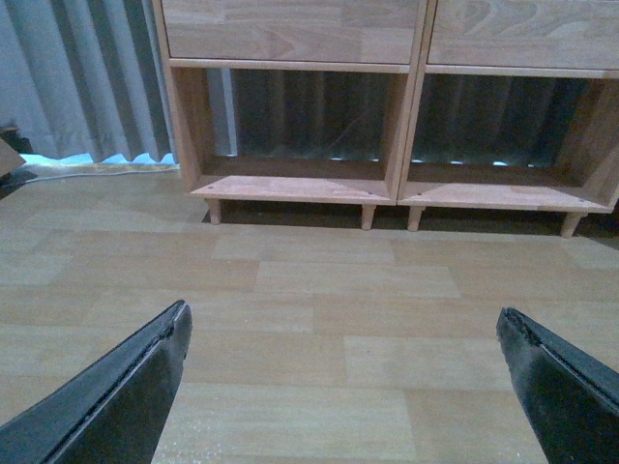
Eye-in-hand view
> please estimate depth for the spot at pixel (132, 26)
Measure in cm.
127.2
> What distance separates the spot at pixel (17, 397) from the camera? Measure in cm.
65.8
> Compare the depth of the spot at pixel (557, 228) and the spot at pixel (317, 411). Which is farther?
spot at pixel (557, 228)
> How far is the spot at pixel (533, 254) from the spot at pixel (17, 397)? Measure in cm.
119.2
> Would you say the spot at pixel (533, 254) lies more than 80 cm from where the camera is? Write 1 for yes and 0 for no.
1
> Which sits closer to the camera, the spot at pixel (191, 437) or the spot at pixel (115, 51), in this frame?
spot at pixel (191, 437)
